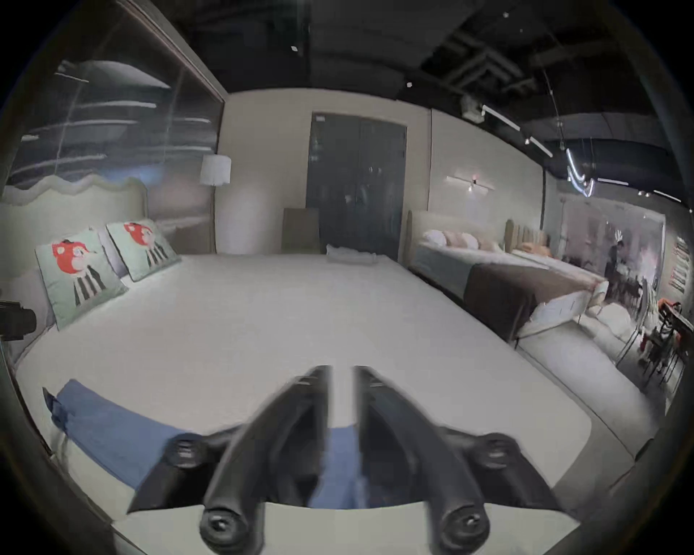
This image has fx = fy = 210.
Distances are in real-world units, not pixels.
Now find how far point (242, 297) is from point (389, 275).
around 27.3 inches

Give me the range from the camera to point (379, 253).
around 124.8 inches

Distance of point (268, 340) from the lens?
around 17.9 inches

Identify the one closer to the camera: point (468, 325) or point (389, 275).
point (468, 325)

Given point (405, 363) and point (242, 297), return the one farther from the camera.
point (242, 297)

